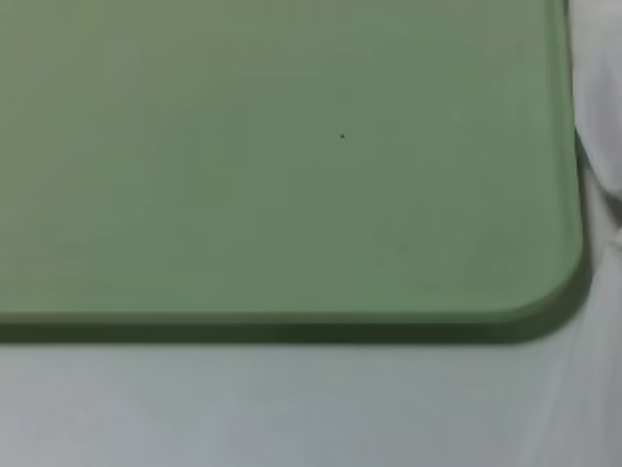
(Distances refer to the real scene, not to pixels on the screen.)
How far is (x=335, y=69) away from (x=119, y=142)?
88 millimetres

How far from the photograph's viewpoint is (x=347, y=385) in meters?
0.395

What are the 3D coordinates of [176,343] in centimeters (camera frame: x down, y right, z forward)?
(3.8, -4.6, 40.9)

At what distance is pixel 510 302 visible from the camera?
408 millimetres

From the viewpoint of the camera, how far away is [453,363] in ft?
1.303

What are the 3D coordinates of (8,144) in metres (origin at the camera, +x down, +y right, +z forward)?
(-0.033, -0.114, 0.462)

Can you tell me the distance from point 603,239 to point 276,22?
16.0 cm

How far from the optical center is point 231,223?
435 mm

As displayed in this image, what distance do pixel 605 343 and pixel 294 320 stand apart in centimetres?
10.5

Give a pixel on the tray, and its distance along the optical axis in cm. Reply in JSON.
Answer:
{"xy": [217, 91], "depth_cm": 47.0}

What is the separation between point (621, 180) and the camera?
434 millimetres

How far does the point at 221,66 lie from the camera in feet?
1.569

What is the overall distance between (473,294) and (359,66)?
0.113m

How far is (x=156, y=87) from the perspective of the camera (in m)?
0.474

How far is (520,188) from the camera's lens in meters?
0.435
